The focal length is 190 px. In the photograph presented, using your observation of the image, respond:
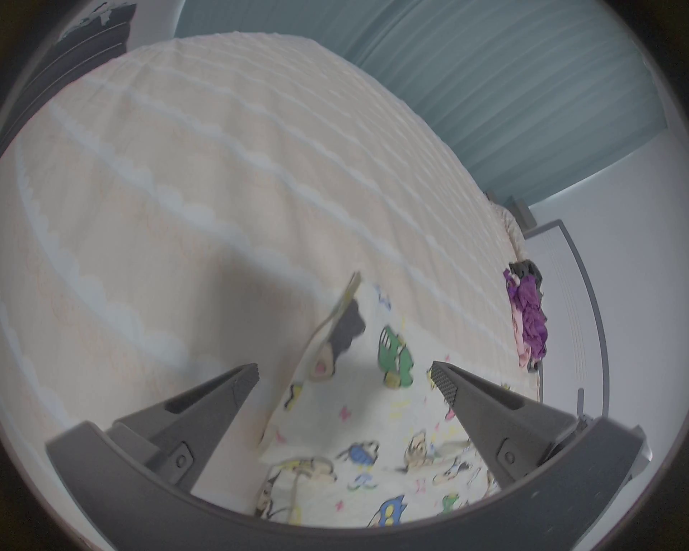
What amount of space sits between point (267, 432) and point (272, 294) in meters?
0.083

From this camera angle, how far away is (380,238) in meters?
0.188

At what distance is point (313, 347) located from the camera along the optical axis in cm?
11.4

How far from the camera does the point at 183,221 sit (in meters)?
0.092

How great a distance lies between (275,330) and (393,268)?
5.00 inches

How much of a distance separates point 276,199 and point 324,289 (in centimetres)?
8.0

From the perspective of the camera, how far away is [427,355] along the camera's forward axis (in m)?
0.172

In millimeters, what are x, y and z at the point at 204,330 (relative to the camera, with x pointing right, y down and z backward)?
(-75, 29, -84)

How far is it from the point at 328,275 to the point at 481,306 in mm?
321

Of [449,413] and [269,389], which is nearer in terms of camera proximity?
[269,389]

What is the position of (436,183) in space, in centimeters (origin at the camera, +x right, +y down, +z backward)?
(21.6, -21.4, -37.9)

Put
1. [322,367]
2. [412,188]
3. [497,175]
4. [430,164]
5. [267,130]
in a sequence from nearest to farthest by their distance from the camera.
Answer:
[322,367]
[267,130]
[412,188]
[430,164]
[497,175]

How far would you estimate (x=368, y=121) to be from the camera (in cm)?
30.2

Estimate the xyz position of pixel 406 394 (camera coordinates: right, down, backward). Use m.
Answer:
(0.054, 0.102, -0.140)

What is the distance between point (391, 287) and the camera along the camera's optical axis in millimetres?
173

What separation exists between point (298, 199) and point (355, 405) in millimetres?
165

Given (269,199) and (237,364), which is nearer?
(237,364)

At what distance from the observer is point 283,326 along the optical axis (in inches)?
4.29

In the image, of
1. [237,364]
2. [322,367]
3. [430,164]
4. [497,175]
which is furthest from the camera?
[497,175]

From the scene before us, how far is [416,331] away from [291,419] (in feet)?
0.444

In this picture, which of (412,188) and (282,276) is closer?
(282,276)

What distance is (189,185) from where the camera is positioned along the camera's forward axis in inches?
3.88

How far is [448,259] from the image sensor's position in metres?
0.271
